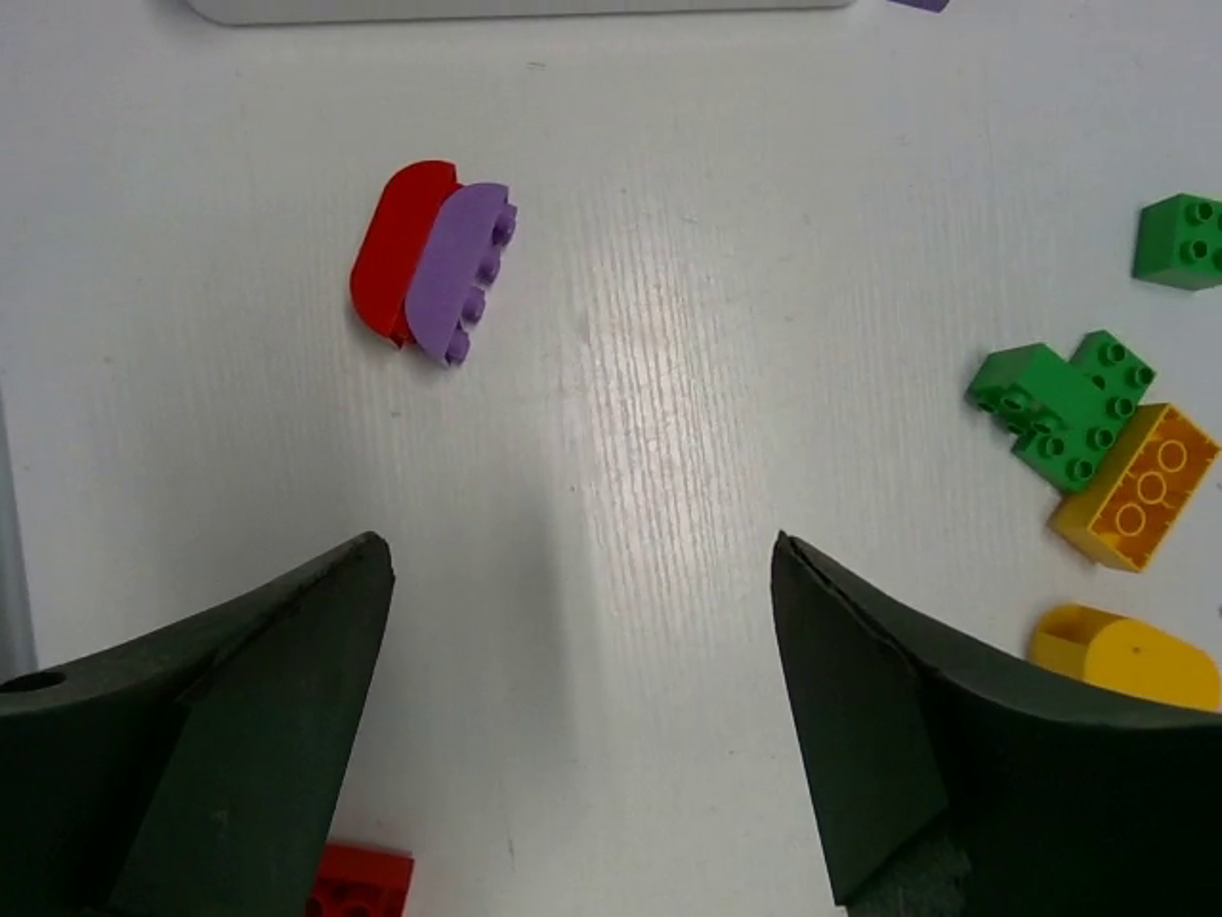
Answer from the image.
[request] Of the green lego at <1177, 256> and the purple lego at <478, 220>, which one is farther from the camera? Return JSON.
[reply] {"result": "green lego"}
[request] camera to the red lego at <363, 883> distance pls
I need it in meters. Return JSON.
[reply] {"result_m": 0.259}
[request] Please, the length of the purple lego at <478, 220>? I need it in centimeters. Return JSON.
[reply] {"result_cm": 6.1}
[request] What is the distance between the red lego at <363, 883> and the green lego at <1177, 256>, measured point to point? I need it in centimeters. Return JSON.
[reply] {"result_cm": 39.9}
